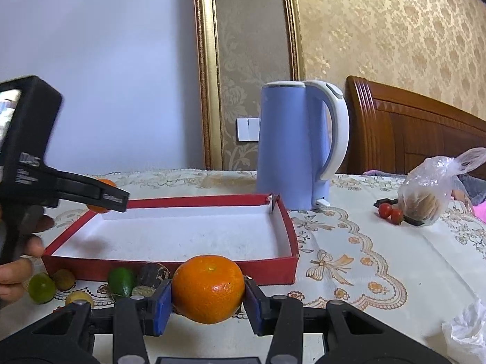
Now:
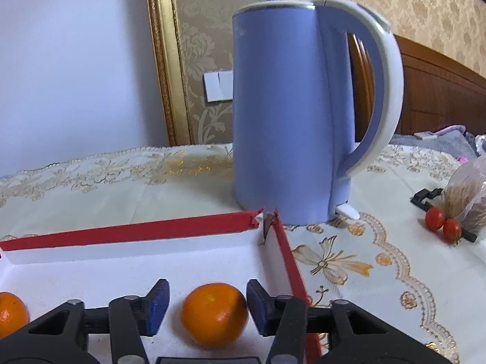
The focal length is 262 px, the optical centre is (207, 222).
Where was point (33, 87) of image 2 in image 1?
[96, 110]
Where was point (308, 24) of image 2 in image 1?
[301, 95]
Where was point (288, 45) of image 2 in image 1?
[289, 108]
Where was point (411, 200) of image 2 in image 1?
[374, 204]
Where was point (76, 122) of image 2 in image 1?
[130, 145]
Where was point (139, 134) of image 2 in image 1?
[183, 163]
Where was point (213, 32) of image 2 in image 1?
[246, 86]
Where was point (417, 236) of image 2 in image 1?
[371, 219]
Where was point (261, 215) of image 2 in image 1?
[270, 197]
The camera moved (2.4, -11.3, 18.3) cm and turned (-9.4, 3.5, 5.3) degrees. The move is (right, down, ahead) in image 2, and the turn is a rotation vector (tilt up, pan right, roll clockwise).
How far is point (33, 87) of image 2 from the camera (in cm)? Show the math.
Match in image 1: (96, 110)
Lens distortion: too large to triangulate
Depth by eye ≈ 66.4 cm
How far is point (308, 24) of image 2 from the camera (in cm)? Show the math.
Match in image 1: (301, 95)
Lens distortion: too large to triangulate
Depth by eye ≈ 16.4 cm
